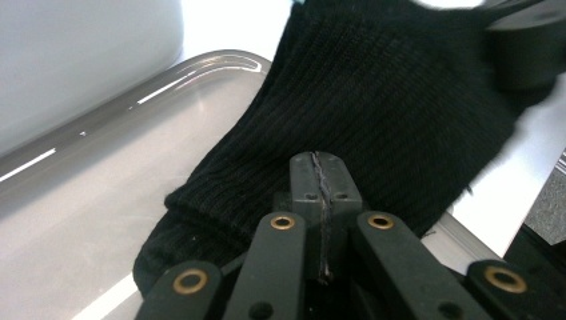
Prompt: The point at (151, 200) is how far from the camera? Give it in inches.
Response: 4.7 in

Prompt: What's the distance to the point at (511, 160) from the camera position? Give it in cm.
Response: 15.3 cm

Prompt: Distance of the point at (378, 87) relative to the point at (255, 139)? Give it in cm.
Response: 4.2 cm

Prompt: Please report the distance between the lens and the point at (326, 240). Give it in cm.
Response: 6.7 cm

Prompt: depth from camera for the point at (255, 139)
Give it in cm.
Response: 9.6 cm

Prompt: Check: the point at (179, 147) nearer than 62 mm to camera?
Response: no

